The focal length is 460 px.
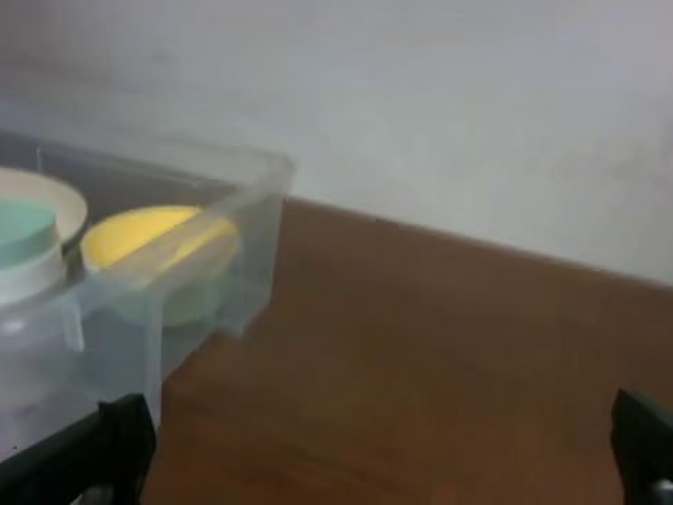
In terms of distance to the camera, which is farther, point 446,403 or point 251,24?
point 251,24

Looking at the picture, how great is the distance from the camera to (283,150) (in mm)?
667

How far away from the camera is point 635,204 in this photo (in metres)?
0.51

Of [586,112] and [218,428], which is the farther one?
[586,112]

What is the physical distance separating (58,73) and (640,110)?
0.85 meters

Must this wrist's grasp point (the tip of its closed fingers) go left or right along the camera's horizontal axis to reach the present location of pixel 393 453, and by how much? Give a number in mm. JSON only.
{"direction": "right", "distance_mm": 31}

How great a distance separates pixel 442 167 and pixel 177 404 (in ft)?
1.39

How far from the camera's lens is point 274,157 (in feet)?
1.32

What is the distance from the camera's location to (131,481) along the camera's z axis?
90 mm

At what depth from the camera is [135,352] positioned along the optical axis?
0.28 metres

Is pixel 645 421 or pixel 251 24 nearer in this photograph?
pixel 645 421

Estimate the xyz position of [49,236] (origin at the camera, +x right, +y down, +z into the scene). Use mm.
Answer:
(-169, -10, 282)

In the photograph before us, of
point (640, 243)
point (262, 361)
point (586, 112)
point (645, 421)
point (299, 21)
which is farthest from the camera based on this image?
point (299, 21)

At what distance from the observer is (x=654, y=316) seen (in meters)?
0.47

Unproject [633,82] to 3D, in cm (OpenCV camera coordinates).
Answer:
(32.4, -18.6, 46.8)

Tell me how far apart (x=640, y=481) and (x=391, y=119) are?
1.813ft

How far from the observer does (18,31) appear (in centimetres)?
76.0

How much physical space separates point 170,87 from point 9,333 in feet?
1.95

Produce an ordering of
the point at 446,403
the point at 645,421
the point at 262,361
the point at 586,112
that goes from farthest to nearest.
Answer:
1. the point at 586,112
2. the point at 262,361
3. the point at 446,403
4. the point at 645,421

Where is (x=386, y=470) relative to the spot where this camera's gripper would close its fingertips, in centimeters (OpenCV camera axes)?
(2.5, 10.5, 19.3)

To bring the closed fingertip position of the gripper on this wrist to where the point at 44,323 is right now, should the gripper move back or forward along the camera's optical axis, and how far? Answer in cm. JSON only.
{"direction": "forward", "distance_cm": 9.9}

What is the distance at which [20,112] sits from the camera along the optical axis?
48.0cm

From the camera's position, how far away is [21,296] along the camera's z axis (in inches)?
10.73

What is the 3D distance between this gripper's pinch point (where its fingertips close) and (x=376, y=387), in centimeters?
26.7

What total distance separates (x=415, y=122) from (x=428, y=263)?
0.18 m

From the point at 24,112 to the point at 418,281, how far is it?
0.44 m

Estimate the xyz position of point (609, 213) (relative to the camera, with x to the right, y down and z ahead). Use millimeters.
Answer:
(335, -47, 531)
